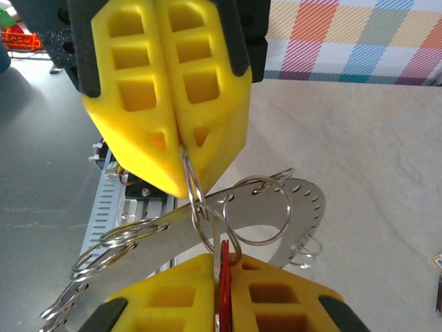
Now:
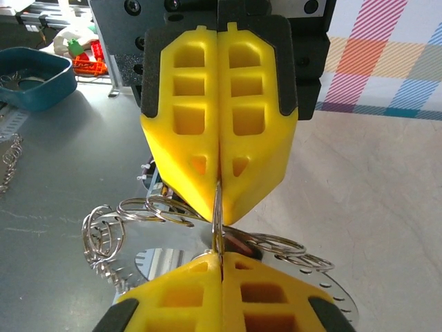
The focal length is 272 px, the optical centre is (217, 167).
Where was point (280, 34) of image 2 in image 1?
moved
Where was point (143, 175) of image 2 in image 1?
[95, 155]
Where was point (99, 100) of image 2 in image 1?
[40, 78]
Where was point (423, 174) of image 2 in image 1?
[374, 136]
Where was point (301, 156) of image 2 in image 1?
[260, 125]
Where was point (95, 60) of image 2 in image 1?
[30, 33]
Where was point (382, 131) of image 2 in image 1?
[336, 97]
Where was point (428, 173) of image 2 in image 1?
[378, 134]
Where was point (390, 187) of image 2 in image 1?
[345, 150]
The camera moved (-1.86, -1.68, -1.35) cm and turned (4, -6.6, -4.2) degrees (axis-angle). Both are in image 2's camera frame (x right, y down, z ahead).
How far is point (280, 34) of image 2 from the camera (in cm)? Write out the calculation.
In image 1: it moved, so can't triangulate
Estimated depth ≈ 9.3 cm
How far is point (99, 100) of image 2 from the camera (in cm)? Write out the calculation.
In image 1: (40, 78)
Lens distortion: small
With the camera's turn undone = (40, 78) rotated by (-4, 6.6, 4.2) degrees = (90, 93)
Shift in x = 90 − 99 = -9 px, too small to triangulate
Estimated depth ≈ 68.1 cm
